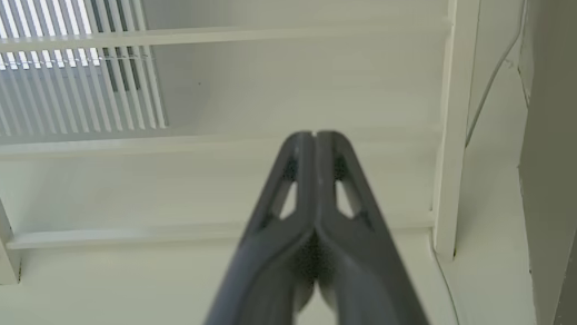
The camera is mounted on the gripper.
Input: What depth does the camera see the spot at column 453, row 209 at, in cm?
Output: 100.7 centimetres.
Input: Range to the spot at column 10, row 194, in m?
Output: Depth: 1.125 metres.
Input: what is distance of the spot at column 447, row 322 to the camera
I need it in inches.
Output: 40.8 inches, roughly.
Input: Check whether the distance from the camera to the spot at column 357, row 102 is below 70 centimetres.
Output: no
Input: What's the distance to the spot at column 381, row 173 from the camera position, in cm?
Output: Looks like 108.8 centimetres.
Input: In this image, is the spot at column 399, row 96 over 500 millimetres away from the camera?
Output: yes
